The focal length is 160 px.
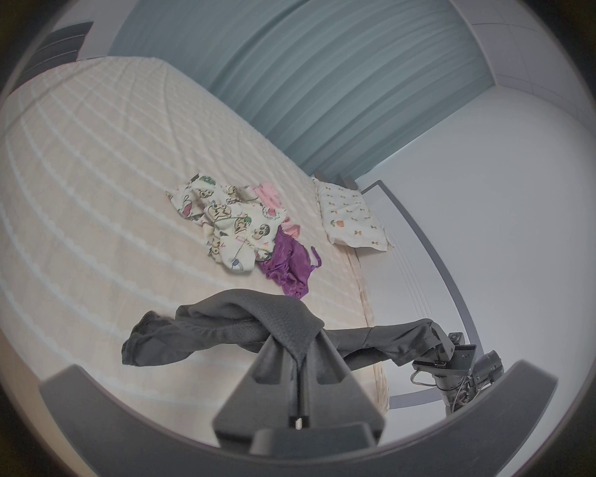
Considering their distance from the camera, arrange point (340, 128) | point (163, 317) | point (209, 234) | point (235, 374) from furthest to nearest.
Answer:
point (340, 128) → point (209, 234) → point (235, 374) → point (163, 317)

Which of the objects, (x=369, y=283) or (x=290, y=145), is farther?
(x=290, y=145)

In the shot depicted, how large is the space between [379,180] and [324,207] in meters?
0.688

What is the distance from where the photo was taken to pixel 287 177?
3.030 feet

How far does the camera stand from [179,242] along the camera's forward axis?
289mm

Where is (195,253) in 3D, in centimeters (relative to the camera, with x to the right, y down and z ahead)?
(-21.6, 3.3, 30.7)

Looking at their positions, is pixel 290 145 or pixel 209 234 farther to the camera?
pixel 290 145

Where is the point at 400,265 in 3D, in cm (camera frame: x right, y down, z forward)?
(55.6, 14.9, 77.5)

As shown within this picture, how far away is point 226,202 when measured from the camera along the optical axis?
1.190 feet

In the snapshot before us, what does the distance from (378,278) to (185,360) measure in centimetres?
90.8

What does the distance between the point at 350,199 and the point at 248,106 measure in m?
1.180

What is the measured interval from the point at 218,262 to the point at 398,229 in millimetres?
988

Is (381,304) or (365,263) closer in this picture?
(381,304)

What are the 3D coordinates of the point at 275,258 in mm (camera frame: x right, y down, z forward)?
(-54, 49, 388)

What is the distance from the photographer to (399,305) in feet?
2.182

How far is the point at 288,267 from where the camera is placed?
458 millimetres

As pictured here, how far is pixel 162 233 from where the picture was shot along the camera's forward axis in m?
0.267

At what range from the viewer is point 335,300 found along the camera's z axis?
0.617 meters

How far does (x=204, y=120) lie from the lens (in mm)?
578

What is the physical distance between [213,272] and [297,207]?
0.552m

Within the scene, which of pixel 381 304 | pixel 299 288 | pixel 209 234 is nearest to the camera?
pixel 209 234

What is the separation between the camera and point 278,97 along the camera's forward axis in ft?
3.530

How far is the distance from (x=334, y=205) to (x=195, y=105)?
98.8cm
